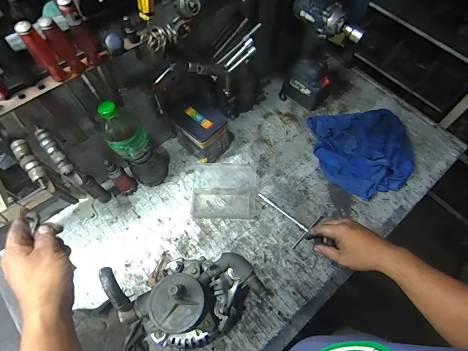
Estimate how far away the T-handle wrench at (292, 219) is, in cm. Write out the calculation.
Opposite edges: (258, 193), (295, 248)
True span across the line of sight ≈ 17.1 cm
Span in pixels = √((295 − 258)² + (248 − 193)²) = 66 px
Focal length ≈ 290 px
Distance = focal length × true span ÷ span in pixels = 290 × 17.1 ÷ 66 = 75.1 cm
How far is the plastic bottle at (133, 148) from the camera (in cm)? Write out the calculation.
Opposite edges: (97, 107), (165, 179)
True span across the line of sight ≈ 22.1 cm
Span in pixels = √((165 − 97)² + (179 − 107)²) = 99 px
Distance = focal length × true span ÷ span in pixels = 290 × 22.1 ÷ 99 = 64.7 cm
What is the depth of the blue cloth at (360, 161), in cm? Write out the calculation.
Opposite edges: (313, 153), (414, 153)
True span across the line of sight ≈ 27.0 cm
Span in pixels = 414 − 313 = 101 px
Distance = focal length × true span ÷ span in pixels = 290 × 27.0 ÷ 101 = 77.5 cm
